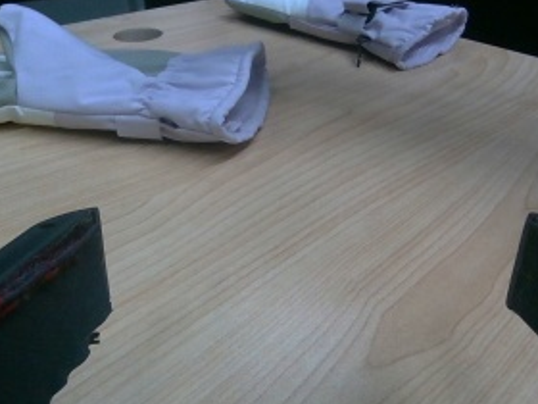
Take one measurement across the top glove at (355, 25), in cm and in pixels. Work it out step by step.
Physical span ≈ 24.2 cm
Opposite edges: (227, 3), (454, 42)
Span in pixels = √((454 - 227)² + (42 - 3)²) = 230 px
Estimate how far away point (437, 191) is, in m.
0.218
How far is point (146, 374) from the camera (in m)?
0.135
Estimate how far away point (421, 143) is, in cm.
25.8
